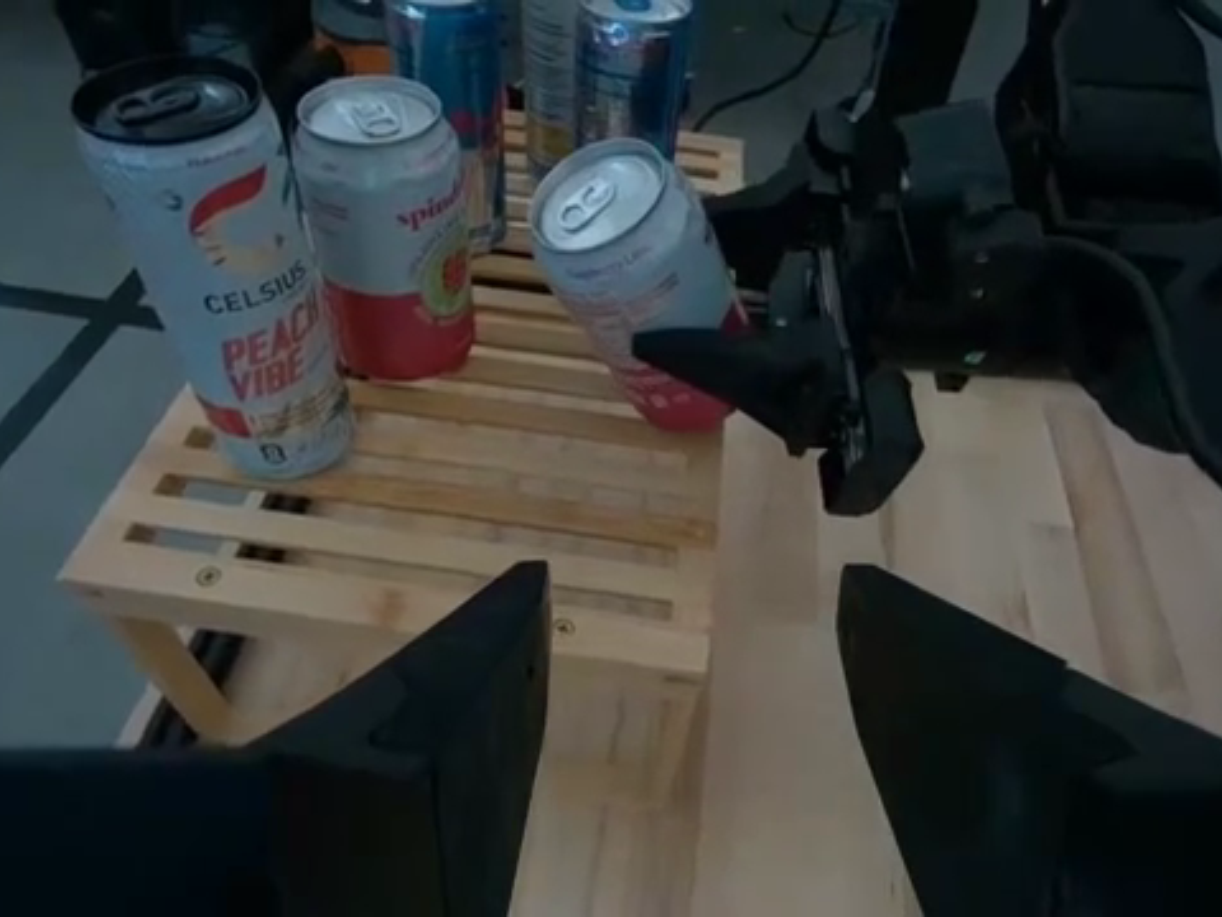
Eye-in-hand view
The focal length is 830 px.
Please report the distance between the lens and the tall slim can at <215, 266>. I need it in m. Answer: The camera is 0.262 m from the tall slim can at <215, 266>.
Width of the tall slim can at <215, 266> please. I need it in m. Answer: Probably around 0.057 m.
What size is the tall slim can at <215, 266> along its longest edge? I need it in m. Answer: close to 0.152 m
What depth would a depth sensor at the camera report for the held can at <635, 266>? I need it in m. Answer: The held can at <635, 266> sits about 0.287 m away.
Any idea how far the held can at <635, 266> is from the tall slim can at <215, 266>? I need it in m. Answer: Approximately 0.137 m.
